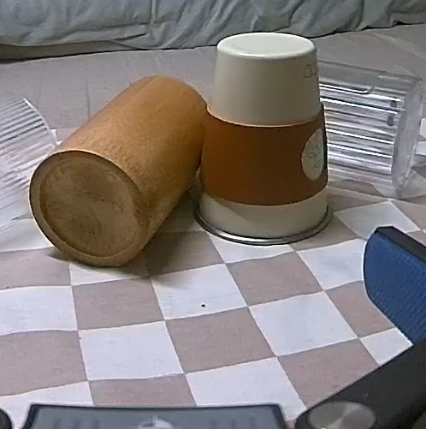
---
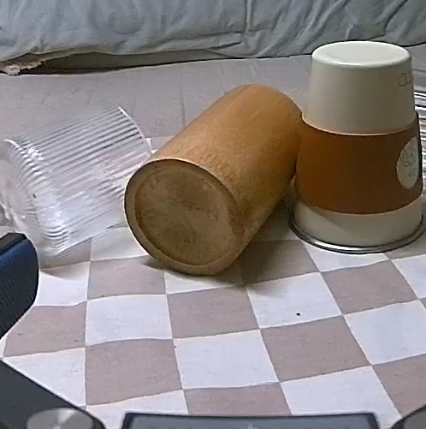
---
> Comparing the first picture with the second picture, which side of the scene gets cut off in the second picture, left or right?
right
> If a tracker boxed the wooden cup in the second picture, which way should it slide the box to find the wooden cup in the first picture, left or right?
left
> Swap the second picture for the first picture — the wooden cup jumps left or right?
left
